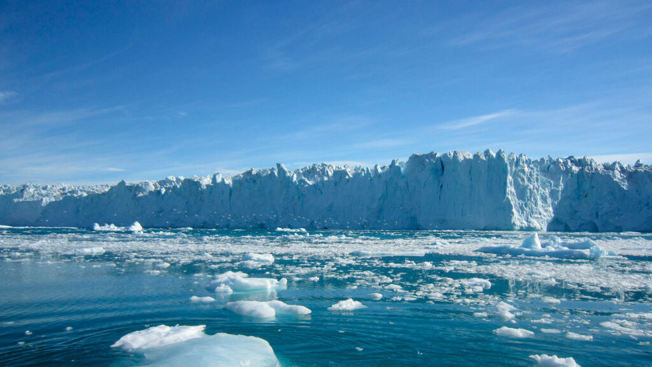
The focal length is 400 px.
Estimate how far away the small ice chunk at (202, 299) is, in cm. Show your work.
Opposite edges: (189, 299), (215, 299)
Physical size ≈ 38.6 cm
Size in pixels = 215 - 189 = 26 px
Distance from the camera = focal length × physical size / size in pixels = 400 × 38.6 / 26 = 593.8 cm
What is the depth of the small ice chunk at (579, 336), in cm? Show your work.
Opposite edges: (565, 334), (593, 339)
Physical size ≈ 29.9 cm
Size in pixels = √((593 - 565)² + (339 - 334)²) = 28 px
Distance from the camera = focal length × physical size / size in pixels = 400 × 29.9 / 28 = 427.1 cm
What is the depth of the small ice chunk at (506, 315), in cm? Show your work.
Opposite edges: (495, 314), (515, 316)
Physical size ≈ 25.2 cm
Size in pixels = √((515 - 495)² + (316 - 314)²) = 20 px
Distance from the camera = focal length × physical size / size in pixels = 400 × 25.2 / 20 = 504.0 cm
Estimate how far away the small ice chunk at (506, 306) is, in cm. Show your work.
Opposite edges: (495, 307), (515, 308)
Physical size ≈ 27.2 cm
Size in pixels = √((515 - 495)² + (308 - 307)²) = 20 px
Distance from the camera = focal length × physical size / size in pixels = 400 × 27.2 / 20 = 544.0 cm
